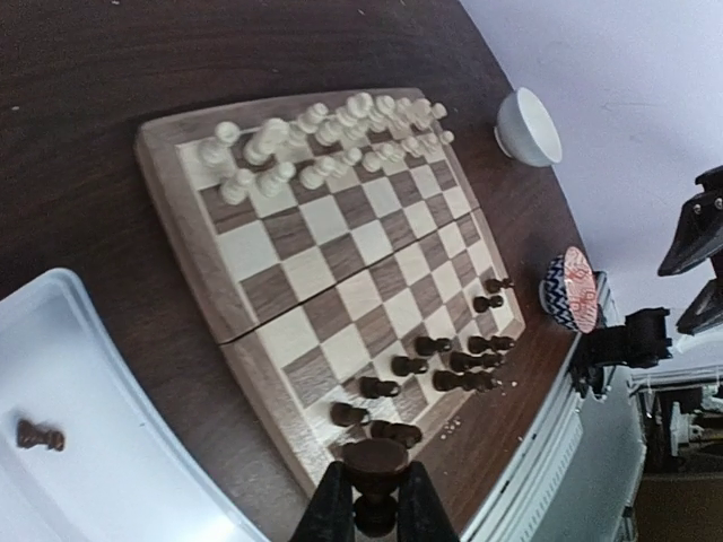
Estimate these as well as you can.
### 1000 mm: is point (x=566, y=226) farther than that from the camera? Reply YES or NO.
NO.

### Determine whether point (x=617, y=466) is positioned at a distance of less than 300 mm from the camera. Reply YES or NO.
NO.

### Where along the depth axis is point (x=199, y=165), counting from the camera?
It's 207 mm away.

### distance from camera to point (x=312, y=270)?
Maybe 244 mm.

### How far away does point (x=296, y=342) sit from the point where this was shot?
It's about 227 mm away.

